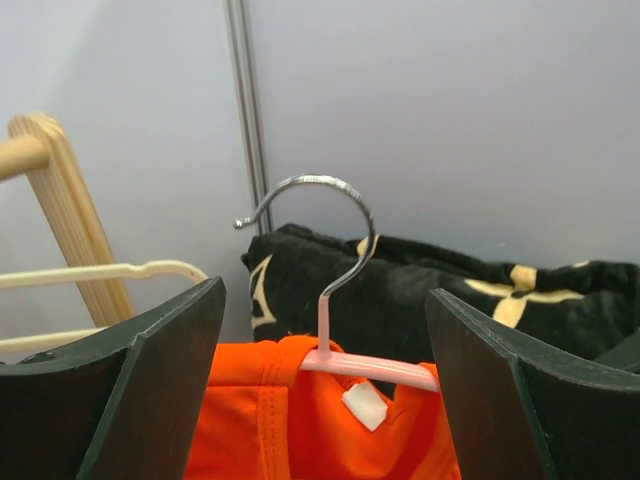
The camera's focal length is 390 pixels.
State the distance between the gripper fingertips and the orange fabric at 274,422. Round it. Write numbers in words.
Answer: Eight centimetres
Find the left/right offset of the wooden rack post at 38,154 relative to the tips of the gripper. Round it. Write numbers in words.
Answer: Left twenty-four centimetres
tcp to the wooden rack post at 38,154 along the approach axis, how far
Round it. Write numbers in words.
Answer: Seventeen centimetres
